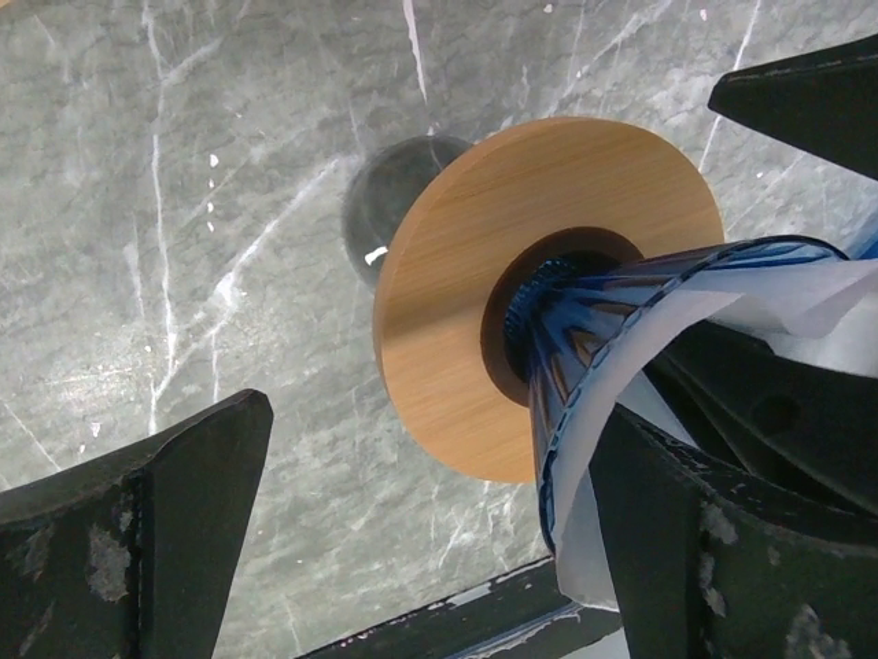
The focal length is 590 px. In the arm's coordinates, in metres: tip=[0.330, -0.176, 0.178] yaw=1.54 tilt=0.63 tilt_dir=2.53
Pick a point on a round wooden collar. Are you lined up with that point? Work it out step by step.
Round wooden collar: at (568, 184)
Spot straight below the gripper: (397, 366)
Error right in the image ≈ 0.049 m
Error up in the image ≈ 0.050 m
Image right, in the arm's axes = (cos(yaw), sin(yaw)) = (cos(1.54), sin(1.54)) = (0.031, 1.000)
Image up, in the arm's axes = (-sin(yaw), cos(yaw)) = (-1.000, 0.031)
Move = error right · image right + error up · image up = 0.049 · (0.031, 1.000) + 0.050 · (-1.000, 0.031) = (-0.048, 0.051) m
Goal = tip + move = (0.330, -0.176) + (-0.048, 0.051) = (0.282, -0.125) m
Length of the move = √((-0.048)² + 0.051²) = 0.070 m
Lined up (within 0.02 m)? 0.070 ≥ 0.02, so no
